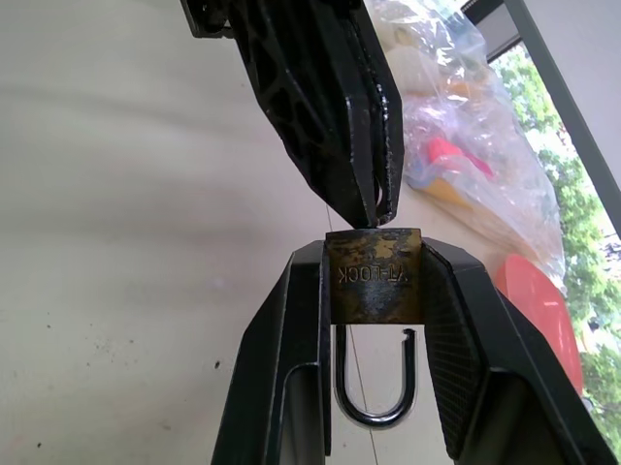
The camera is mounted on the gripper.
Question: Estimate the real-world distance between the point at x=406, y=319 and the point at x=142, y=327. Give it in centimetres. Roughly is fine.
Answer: 14 cm

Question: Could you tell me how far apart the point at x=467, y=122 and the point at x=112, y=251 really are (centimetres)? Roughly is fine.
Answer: 41 cm

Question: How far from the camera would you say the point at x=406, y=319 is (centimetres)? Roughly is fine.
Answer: 9 cm

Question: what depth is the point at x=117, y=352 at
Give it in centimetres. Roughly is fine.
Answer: 17 cm

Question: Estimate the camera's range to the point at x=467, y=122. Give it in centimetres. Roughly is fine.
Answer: 45 cm

